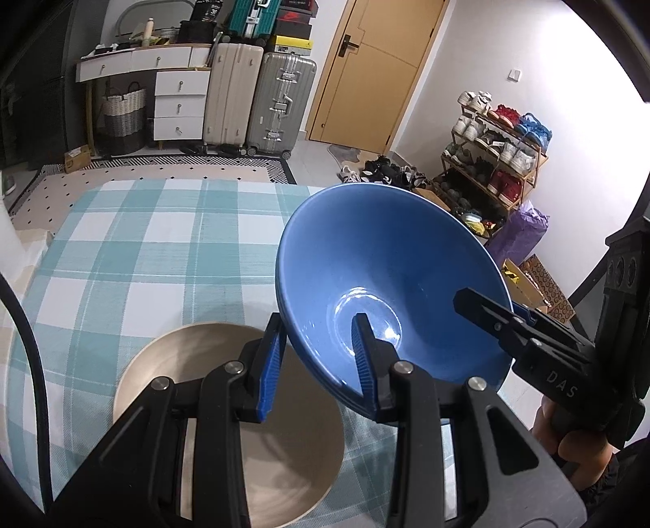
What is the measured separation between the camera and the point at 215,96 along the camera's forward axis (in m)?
1.440

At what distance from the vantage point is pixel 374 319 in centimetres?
20.5

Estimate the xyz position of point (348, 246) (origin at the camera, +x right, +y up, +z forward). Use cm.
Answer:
(2.5, 0.6, 20.5)

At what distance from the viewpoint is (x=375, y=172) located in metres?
2.127

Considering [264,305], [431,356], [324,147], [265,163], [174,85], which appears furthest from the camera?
[324,147]

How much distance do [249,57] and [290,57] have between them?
0.296 meters

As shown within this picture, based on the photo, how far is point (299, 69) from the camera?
1.439 meters

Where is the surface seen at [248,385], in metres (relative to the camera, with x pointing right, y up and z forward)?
(-0.023, -0.044, 0.072)

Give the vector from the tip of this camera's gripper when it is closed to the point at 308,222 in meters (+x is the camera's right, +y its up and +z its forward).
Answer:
(-0.006, 0.056, 0.037)

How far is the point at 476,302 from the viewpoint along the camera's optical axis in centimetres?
16.1

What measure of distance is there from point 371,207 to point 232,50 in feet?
5.959

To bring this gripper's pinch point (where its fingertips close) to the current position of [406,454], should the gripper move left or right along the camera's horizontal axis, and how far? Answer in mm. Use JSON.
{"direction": "right", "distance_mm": 22}

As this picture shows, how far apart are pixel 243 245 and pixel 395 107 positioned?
2.855 m

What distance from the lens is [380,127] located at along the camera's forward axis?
2.614m

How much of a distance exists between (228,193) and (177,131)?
5.199ft

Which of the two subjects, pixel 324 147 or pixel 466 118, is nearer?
pixel 466 118

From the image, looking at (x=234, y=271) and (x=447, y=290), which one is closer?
(x=447, y=290)

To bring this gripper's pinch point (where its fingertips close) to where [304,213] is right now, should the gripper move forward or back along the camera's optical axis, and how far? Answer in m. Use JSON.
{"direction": "forward", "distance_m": 0.032}

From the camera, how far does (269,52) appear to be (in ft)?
4.588

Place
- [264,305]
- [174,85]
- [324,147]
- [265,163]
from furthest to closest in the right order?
[324,147]
[265,163]
[174,85]
[264,305]

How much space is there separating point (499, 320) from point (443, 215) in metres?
0.113

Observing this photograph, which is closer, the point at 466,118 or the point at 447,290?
the point at 447,290

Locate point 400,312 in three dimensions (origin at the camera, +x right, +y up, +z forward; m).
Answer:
(0.075, -0.054, 0.214)

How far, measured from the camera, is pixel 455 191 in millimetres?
1830

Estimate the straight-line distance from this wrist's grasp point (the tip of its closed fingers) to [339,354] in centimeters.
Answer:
5.5

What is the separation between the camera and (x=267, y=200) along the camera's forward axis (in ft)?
1.776

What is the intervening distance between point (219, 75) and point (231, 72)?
8.7 cm
